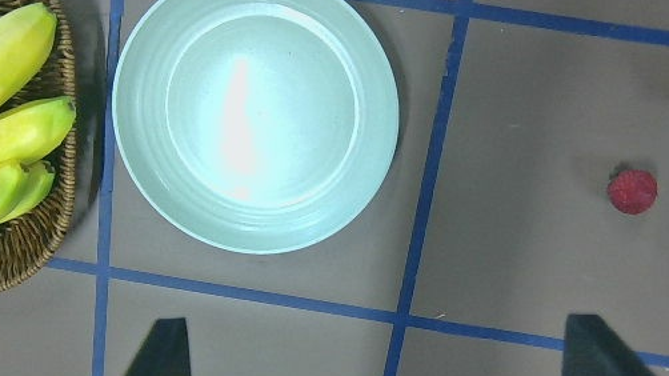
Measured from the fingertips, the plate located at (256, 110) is 303 mm away.
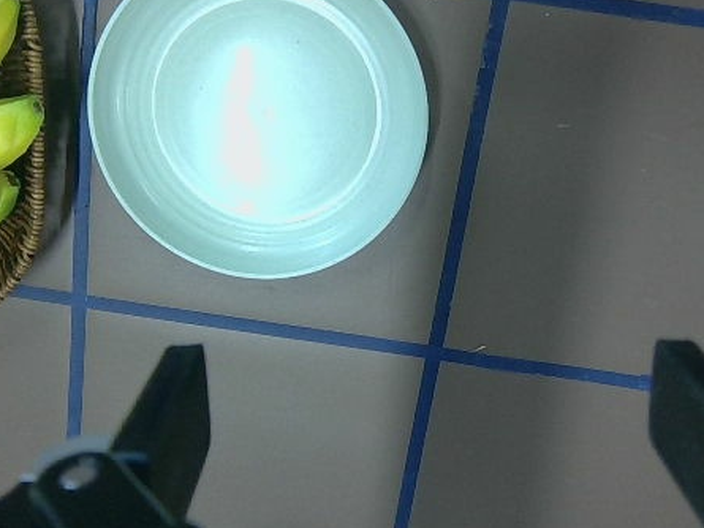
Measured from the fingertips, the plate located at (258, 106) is 308 mm away.
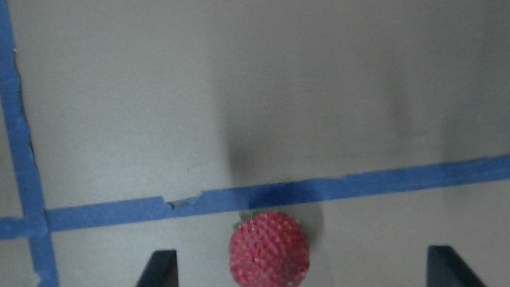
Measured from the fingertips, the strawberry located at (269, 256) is 12 mm away.
